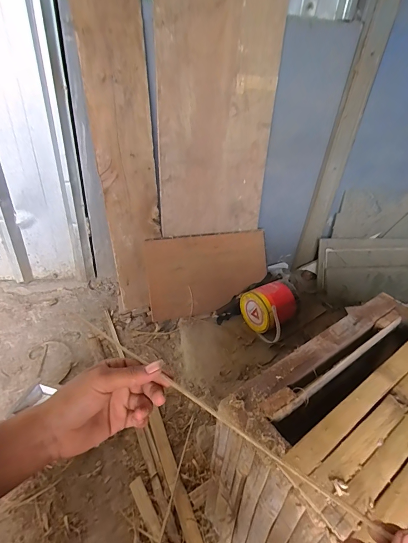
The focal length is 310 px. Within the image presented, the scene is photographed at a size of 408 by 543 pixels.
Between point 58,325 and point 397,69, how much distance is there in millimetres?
1464

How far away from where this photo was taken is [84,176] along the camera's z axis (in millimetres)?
1149

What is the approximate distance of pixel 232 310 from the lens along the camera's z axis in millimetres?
1185

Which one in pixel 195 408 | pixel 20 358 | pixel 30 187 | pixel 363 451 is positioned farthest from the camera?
pixel 30 187

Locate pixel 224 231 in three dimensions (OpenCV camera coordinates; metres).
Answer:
(0.080, -0.153, 1.208)

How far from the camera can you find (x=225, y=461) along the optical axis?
0.51 meters

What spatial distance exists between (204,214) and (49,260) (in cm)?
67.1

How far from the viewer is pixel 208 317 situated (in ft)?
3.85

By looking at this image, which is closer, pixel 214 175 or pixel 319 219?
pixel 214 175

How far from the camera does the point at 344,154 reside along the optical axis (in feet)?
3.70

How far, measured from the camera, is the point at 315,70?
3.291 feet

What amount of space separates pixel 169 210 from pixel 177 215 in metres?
0.04

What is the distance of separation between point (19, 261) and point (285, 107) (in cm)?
115.2

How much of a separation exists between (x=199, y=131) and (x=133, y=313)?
2.258ft

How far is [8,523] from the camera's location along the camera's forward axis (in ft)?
2.26

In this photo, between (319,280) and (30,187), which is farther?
(319,280)

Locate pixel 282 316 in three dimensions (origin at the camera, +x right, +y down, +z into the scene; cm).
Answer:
(27.4, 15.9, 110.1)

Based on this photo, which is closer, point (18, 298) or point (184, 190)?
point (184, 190)

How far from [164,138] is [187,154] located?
89 mm

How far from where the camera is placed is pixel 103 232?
4.145ft

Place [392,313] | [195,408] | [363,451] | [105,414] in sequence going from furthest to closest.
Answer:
1. [195,408]
2. [392,313]
3. [363,451]
4. [105,414]

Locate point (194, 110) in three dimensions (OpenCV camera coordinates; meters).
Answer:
(-0.030, -0.496, 0.969)

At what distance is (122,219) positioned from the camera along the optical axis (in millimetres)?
1067
